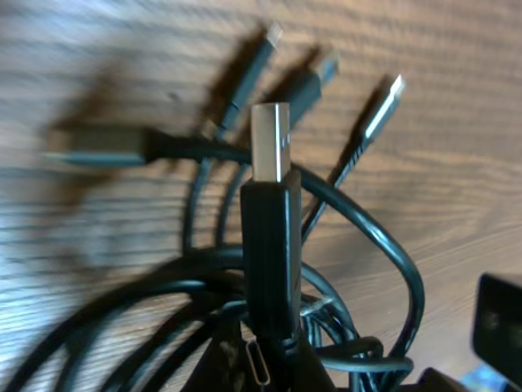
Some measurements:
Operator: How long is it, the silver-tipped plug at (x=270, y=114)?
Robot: 16 millimetres.
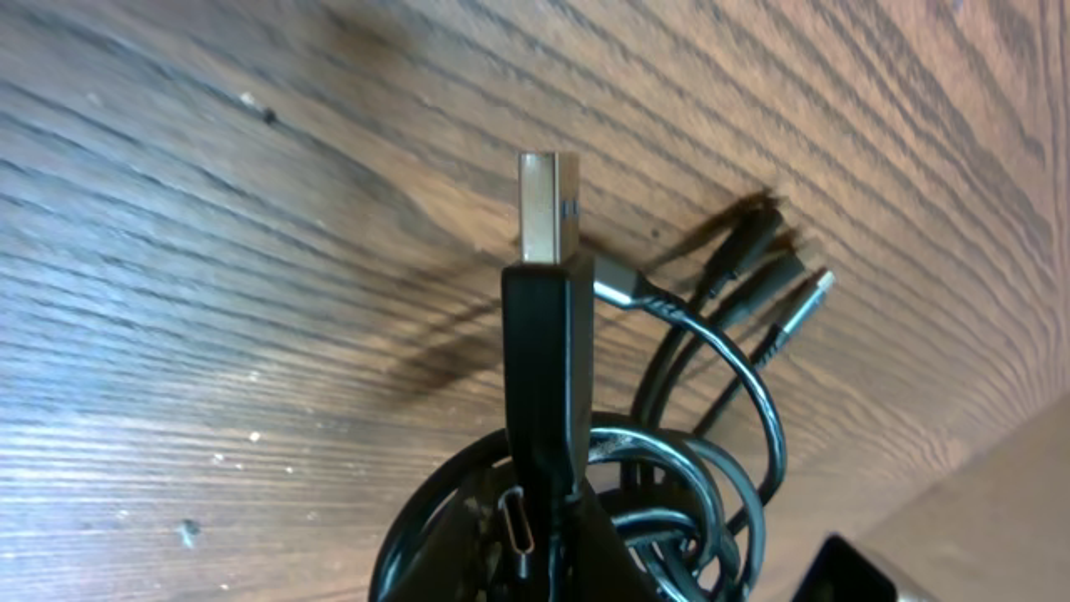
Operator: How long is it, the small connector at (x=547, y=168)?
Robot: 15 millimetres.
